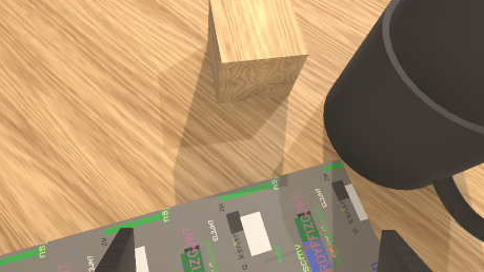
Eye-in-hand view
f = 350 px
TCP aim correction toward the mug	65 mm right, 30 mm up.
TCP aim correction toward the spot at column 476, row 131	84 mm right, 30 mm up.
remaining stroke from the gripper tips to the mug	50 mm.
